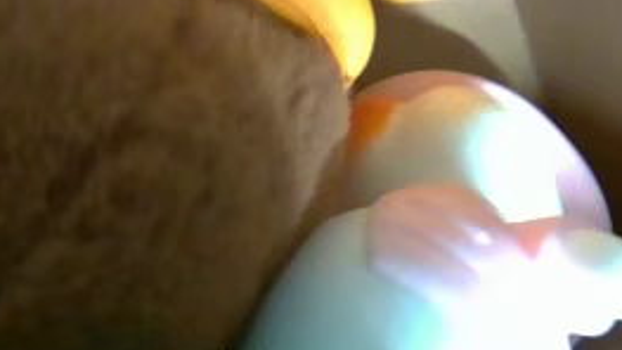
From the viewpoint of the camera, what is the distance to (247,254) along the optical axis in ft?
0.330

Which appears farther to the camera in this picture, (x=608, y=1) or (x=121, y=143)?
(x=608, y=1)

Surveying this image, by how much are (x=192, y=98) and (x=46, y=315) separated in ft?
0.106

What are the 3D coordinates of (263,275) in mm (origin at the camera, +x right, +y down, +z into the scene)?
(-7, 13, 103)

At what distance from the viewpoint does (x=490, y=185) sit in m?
0.139

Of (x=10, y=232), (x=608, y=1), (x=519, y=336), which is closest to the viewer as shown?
(x=10, y=232)

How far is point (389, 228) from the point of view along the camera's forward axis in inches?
4.27

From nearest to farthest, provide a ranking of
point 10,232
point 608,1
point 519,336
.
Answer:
1. point 10,232
2. point 519,336
3. point 608,1

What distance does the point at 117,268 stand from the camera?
91 mm

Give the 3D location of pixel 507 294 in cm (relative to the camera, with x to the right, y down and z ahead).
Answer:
(2.5, 1.6, 10.8)

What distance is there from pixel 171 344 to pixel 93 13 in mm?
42

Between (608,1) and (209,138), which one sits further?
(608,1)

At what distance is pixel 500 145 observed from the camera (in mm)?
144

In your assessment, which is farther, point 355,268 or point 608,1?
point 608,1

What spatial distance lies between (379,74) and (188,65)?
0.316ft

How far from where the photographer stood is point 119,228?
0.091 metres

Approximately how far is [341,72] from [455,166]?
34mm

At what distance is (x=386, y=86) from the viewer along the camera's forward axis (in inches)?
6.47

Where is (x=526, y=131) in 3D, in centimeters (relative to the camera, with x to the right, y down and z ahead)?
(3.7, -0.7, 14.9)

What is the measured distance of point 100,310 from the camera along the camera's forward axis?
0.091 m

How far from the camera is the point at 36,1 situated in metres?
0.090
